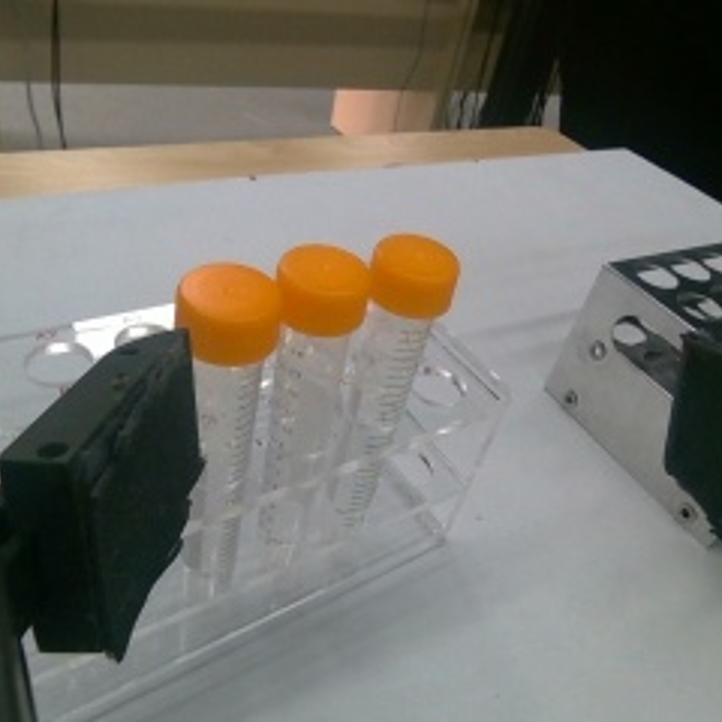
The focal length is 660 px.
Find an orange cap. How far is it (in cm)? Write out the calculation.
Position in the image: (227, 293)
Endpoints: (175, 314), (278, 314)
Apparent size = 278 - 175 = 103 px
Real size ≈ 1.9 cm
Depth = focal length · real size / apparent size = 660 · 1.9 / 103 = 12.2 cm
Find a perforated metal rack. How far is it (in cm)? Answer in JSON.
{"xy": [678, 293], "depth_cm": 26.9}
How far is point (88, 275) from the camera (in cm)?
32.3
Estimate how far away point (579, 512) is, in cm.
26.6
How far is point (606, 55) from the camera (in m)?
1.352
